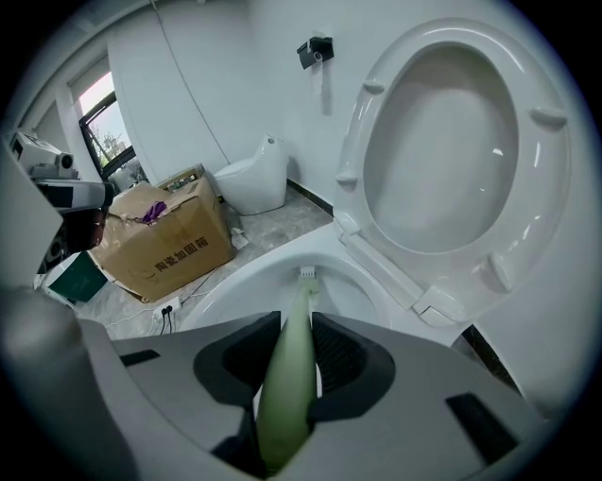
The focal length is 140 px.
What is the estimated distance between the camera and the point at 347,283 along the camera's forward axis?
1.175 feet

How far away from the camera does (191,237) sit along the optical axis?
663 millimetres

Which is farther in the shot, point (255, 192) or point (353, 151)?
point (255, 192)

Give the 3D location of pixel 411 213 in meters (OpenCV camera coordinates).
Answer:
(0.203, -0.051, 0.223)

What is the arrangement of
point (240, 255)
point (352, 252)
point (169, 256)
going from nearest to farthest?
point (352, 252)
point (169, 256)
point (240, 255)

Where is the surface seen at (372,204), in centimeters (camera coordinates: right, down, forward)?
(13.3, -6.7, 24.6)

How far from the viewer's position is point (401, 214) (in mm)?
238

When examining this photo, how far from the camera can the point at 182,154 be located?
45.02 inches

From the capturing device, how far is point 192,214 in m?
0.615

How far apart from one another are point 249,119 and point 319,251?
5.779 feet

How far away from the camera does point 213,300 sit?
25.8 cm

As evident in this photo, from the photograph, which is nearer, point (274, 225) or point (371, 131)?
point (371, 131)

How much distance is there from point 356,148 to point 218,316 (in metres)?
0.438

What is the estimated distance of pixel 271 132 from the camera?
4.675 ft

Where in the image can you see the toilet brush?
(290,377)

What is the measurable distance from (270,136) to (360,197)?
1.059 metres

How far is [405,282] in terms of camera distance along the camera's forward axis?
0.201m

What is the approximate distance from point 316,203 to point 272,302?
1070 millimetres

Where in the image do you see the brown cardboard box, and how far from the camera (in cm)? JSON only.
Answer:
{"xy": [165, 239], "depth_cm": 58.1}
